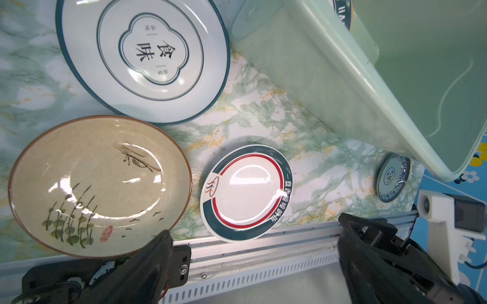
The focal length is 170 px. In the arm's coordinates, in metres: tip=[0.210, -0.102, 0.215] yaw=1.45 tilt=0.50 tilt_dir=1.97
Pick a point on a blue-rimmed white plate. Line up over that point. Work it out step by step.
Blue-rimmed white plate: pixel (142, 58)
Spot straight below the gripper: (196, 149)
Gap right in the picture ~ -0.060 m
Gap up in the picture ~ 0.122 m
Picture right, in the arm's axes = (cos(yaw), sin(yaw)) = (cos(1.45), sin(1.45)) = (0.121, 0.993)
Picture up, in the arm's axes = (-sin(yaw), cos(yaw)) = (-0.993, 0.121)
Move = gap right * picture right + gap up * picture up = -0.060 * (0.121, 0.993) + 0.122 * (-0.993, 0.121) = (-0.128, -0.045) m
Goal = tip + move = (0.210, -0.102) + (-0.128, -0.045) = (0.082, -0.147) m
Length of the move = sqrt((-0.128)**2 + (-0.045)**2) = 0.136 m
Already lined up (within 0.02 m)? 0.136 >= 0.02, so no
